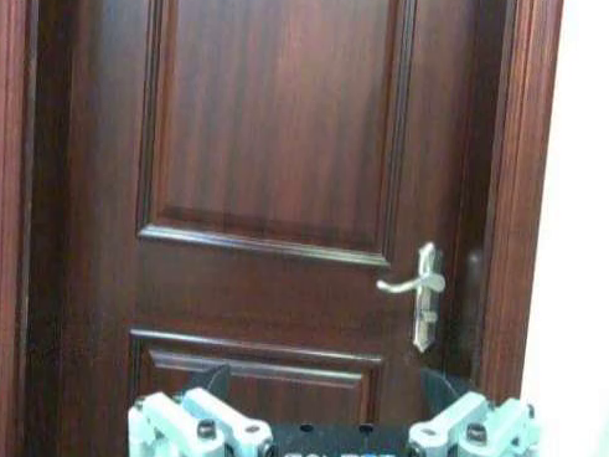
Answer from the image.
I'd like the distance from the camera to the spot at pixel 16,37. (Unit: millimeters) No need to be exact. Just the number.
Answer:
643
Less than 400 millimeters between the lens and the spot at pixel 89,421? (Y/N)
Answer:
N.
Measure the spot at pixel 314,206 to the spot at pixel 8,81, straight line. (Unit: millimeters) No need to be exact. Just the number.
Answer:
519
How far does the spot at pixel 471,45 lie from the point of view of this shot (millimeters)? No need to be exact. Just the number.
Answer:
766
